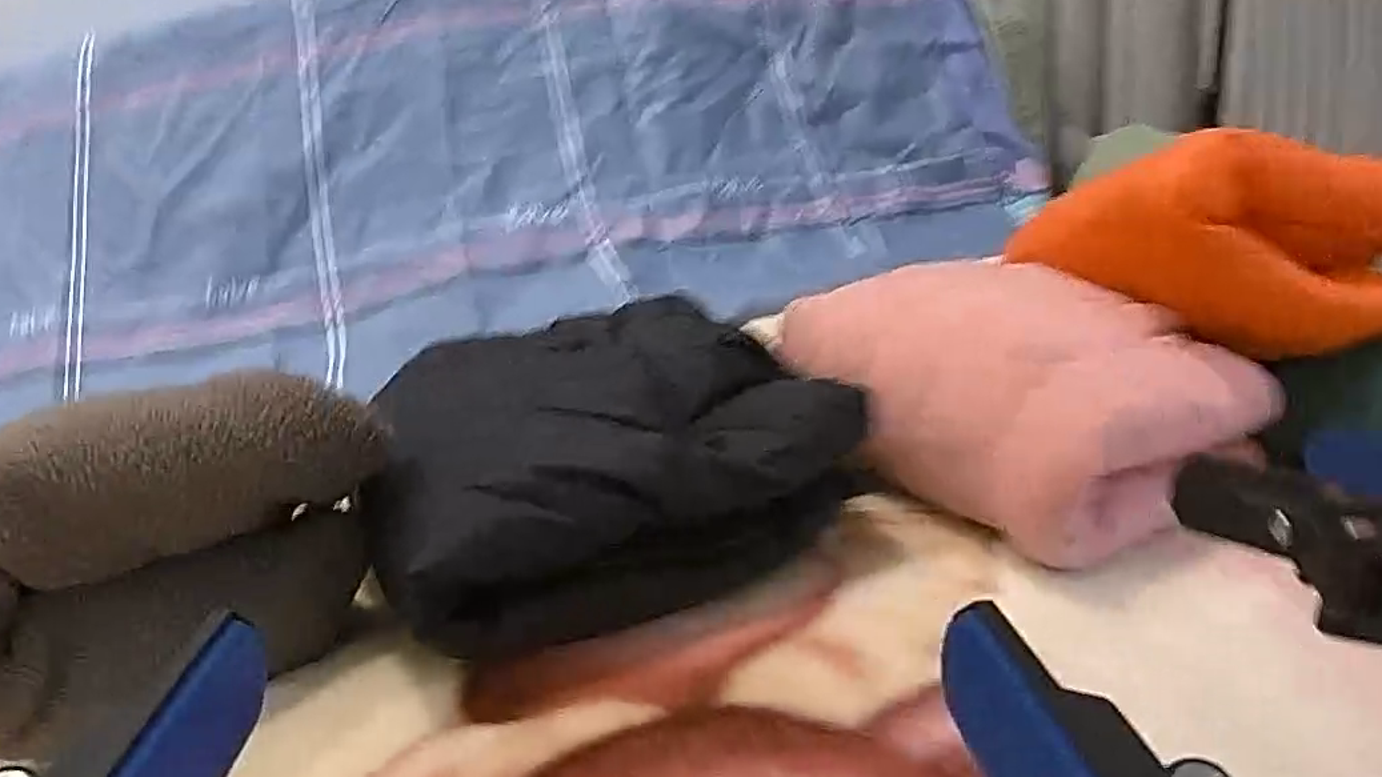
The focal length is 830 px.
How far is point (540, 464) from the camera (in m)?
0.351
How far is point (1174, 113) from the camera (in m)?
1.109
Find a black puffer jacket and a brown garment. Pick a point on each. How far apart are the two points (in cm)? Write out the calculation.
Black puffer jacket: pixel (601, 472), depth ≈ 34.5 cm
Brown garment: pixel (45, 563), depth ≈ 26.6 cm
Difference in the image plane ≈ 22.2 cm
Depth difference = 34.5 − 26.6 = 7.9 cm
Distance = √(difference in the image plane² + depth difference²) = √(22.2² + 7.9²) = 23.6 cm
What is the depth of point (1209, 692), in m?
0.244
